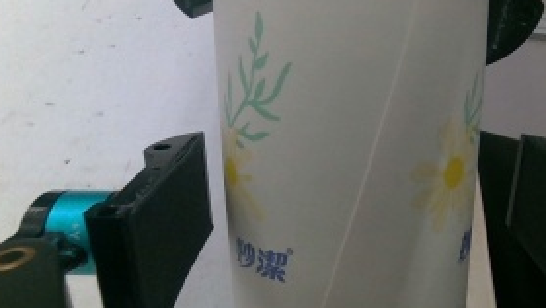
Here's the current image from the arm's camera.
- estimated depth of the surface at (x=418, y=162): 6.6 cm
- the white flower-printed paper cup at pixel (x=348, y=145) distance from viewpoint: 6.5 cm
- 3D dist the surface at (x=277, y=277) to the white flower-printed paper cup at pixel (x=348, y=145): 2.8 cm
